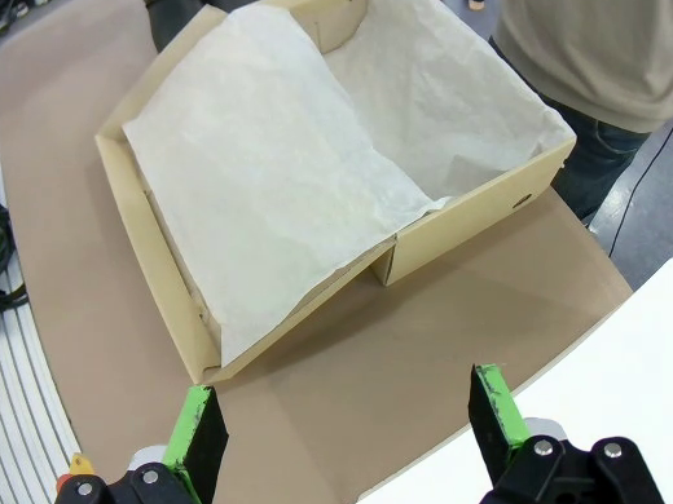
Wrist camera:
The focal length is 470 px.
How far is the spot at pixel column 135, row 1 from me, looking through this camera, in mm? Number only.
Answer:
748
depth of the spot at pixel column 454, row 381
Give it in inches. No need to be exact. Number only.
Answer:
16
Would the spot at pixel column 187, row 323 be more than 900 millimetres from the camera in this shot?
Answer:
nope
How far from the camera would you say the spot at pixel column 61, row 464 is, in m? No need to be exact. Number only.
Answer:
0.53
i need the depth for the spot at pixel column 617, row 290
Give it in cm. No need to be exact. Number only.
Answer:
41
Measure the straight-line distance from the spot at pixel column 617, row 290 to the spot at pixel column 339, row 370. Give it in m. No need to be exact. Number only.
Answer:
0.29
